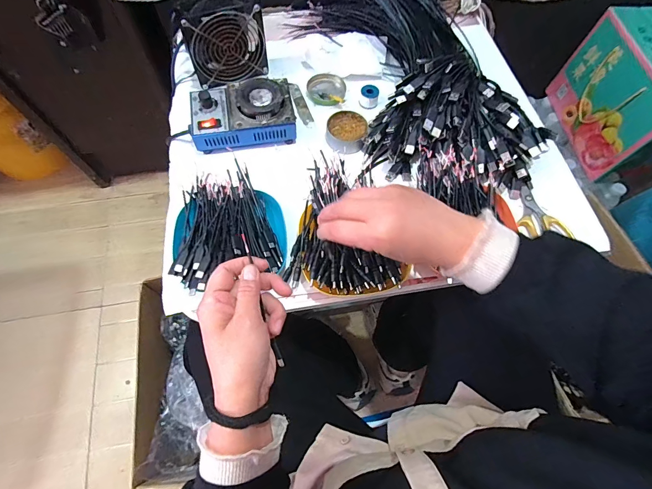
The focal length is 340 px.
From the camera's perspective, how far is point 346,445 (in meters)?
0.43

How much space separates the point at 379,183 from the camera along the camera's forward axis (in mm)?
512

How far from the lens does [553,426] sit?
268 millimetres

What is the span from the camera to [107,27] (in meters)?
0.68

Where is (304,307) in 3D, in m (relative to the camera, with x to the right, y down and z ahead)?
(-0.027, 0.079, 0.424)

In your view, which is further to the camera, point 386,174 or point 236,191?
point 386,174

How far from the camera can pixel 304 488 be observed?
411 millimetres

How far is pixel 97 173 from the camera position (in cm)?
103.8

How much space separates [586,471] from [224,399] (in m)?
0.25

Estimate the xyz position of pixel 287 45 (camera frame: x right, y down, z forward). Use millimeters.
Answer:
(-71, -367, 631)

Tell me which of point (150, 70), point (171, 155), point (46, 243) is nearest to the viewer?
point (171, 155)

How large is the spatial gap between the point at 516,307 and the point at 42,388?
1078 millimetres

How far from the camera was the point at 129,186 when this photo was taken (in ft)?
3.53

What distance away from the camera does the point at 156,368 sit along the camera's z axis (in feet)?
2.25

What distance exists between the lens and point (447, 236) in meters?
0.30

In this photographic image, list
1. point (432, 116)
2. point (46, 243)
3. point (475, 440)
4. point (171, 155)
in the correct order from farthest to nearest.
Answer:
1. point (46, 243)
2. point (171, 155)
3. point (432, 116)
4. point (475, 440)

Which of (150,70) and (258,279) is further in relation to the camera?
(150,70)

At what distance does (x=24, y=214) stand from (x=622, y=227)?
1.57 m

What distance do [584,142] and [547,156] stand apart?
47.9cm

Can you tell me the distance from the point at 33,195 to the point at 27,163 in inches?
3.97

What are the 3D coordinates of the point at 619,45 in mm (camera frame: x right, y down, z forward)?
(644, -436, 750)

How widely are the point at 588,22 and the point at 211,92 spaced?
0.92 meters

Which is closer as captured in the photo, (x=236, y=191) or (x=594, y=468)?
(x=594, y=468)
